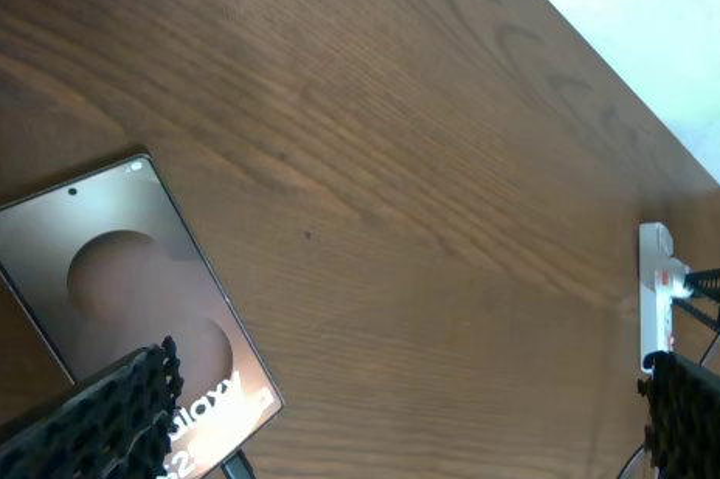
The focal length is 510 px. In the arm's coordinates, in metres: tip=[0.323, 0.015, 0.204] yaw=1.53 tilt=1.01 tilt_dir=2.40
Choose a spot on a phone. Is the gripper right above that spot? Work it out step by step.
Phone: at (90, 247)
Going straight down, the gripper lands at: (106, 344)
Gap right in the image ≈ -0.014 m
Gap up in the image ≈ 0.043 m
Image right, in the arm's axes = (cos(yaw), sin(yaw)) = (cos(1.53), sin(1.53)) = (0.041, 0.999)
Image up, in the arm's axes = (-sin(yaw), cos(yaw)) = (-0.999, 0.041)
Move = gap right · image right + gap up · image up = -0.014 · (0.041, 0.999) + 0.043 · (-0.999, 0.041) = (-0.044, -0.012) m
New position = tip + move = (0.323, 0.015) + (-0.044, -0.012) = (0.279, 0.003) m
Distance to move = √((-0.044)² + (-0.012)²) = 0.046 m
Lined up (within 0.02 m)? 0.046 ≥ 0.02, so no
